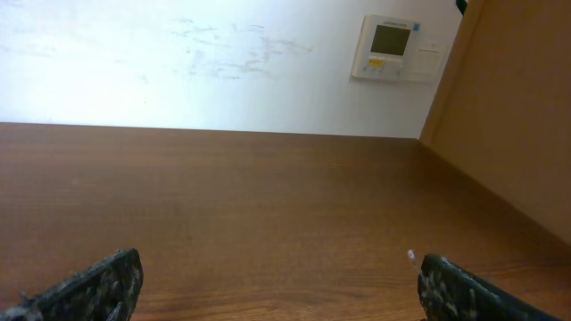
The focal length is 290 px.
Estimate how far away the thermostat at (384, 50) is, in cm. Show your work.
True span: about 12.4 cm
Opposite edges: (378, 78), (393, 18)
Span in pixels = sqrt((393 - 378)^2 + (78 - 18)^2) = 62 px
Depth = focal length * true span / span in pixels = 290 * 12.4 / 62 = 58.0 cm
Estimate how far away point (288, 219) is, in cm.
39.6
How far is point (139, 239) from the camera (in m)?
0.326
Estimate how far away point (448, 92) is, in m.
0.687
